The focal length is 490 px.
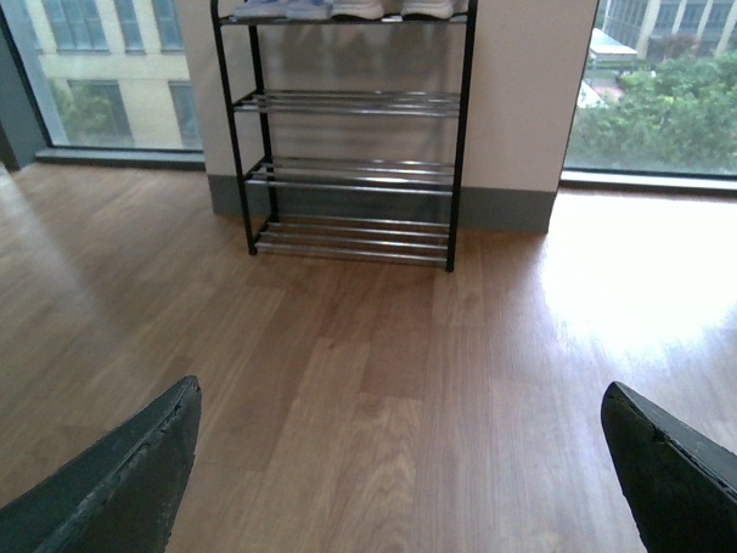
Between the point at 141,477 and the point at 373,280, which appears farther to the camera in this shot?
the point at 373,280

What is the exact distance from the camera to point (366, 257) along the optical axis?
1.19 meters

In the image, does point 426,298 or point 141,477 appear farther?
point 426,298

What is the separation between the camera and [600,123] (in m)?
1.36

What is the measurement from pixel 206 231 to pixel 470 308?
748 millimetres

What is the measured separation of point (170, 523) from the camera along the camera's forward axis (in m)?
0.09

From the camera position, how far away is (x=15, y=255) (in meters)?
1.24

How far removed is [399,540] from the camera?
2.026 feet

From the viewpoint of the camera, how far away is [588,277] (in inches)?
43.30

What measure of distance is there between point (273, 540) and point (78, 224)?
1.15m

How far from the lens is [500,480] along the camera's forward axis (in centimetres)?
68.2

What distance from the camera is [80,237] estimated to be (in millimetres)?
1307

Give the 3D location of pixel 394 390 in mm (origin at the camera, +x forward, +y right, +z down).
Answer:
(828, 45, 196)

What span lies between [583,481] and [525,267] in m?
0.56

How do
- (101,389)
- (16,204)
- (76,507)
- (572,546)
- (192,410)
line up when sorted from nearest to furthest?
(76,507)
(192,410)
(572,546)
(101,389)
(16,204)

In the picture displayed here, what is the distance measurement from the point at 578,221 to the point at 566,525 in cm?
88.4

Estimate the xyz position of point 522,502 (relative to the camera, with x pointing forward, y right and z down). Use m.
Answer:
(0.655, 0.210, 0.310)
